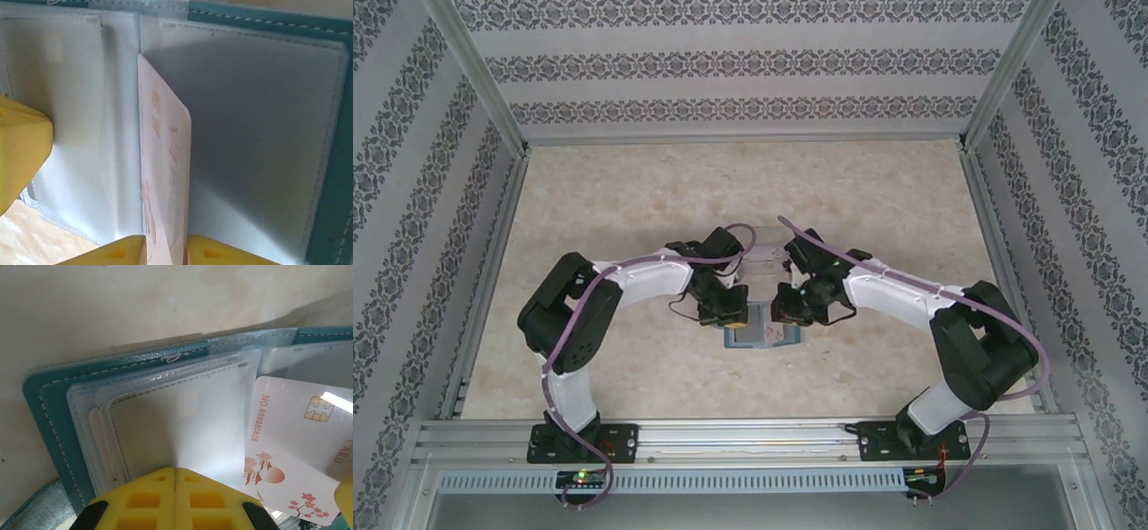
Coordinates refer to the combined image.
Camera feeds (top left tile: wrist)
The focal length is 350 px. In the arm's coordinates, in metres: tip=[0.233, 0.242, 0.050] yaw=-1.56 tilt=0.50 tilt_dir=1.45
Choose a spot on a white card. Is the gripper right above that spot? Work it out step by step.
White card: at (165, 152)
Going straight down, the gripper lands at: (213, 186)
Error right in the picture ≈ -0.007 m
Error up in the picture ≈ 0.022 m
Picture right, in the arm's axes = (cos(yaw), sin(yaw)) = (cos(-1.56), sin(-1.56)) = (0.011, -1.000)
Picture up, in the arm's axes = (-sin(yaw), cos(yaw)) = (1.000, 0.011)
Move = error right × picture right + error up × picture up = -0.007 × (0.011, -1.000) + 0.022 × (1.000, 0.011) = (0.022, 0.007) m
Target = tip + move = (0.233, 0.242) + (0.022, 0.007) = (0.255, 0.249) m
Distance to move = √(0.022² + 0.007²) = 0.023 m
Lined up (within 0.02 m)? 0.023 ≥ 0.02, so no
